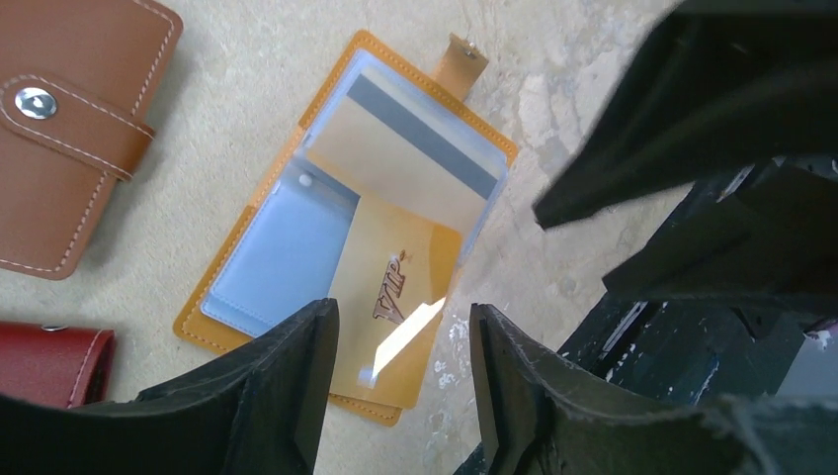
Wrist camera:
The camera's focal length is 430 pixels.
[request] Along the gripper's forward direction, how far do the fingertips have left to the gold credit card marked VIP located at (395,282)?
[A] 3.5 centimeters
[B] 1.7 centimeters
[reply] A
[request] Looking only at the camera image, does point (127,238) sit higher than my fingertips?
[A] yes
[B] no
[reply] A
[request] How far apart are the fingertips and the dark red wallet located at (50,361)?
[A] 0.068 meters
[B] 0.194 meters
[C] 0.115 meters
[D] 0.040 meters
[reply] C
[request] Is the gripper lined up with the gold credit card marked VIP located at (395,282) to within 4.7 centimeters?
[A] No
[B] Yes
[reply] B
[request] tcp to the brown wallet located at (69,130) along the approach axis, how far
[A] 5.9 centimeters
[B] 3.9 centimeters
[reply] B
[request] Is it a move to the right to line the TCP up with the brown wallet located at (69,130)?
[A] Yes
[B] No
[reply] B
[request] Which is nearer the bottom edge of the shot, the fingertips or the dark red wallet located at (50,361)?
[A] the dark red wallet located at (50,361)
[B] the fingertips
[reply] A
